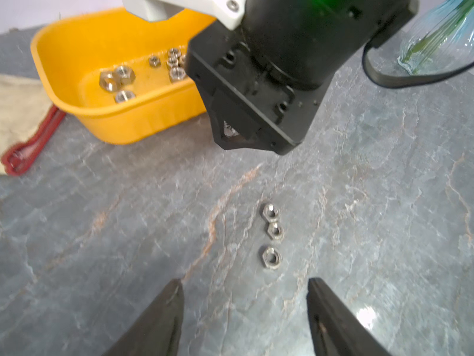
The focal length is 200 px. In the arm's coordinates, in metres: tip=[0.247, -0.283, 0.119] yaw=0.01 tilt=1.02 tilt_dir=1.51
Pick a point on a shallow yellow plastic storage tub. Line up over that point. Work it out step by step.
Shallow yellow plastic storage tub: at (85, 45)
Where the gripper would land: (230, 296)
Error right in the picture ≈ -0.202 m
Error up in the picture ≈ 0.270 m
Picture right, in the arm's axes = (cos(yaw), sin(yaw)) = (cos(0.01), sin(0.01)) = (1.000, 0.010)
Picture up, in the arm's axes = (-sin(yaw), cos(yaw)) = (-0.010, 1.000)
Move = error right · picture right + error up · picture up = -0.202 · (1.000, 0.010) + 0.270 · (-0.010, 1.000) = (-0.205, 0.268) m
Target = tip + move = (0.247, -0.283) + (-0.205, 0.268) = (0.042, -0.015) m
Length of the move = √((-0.205)² + 0.268²) = 0.337 m
Lined up before moving (within 0.02 m)? 0.337 ≥ 0.02, so no
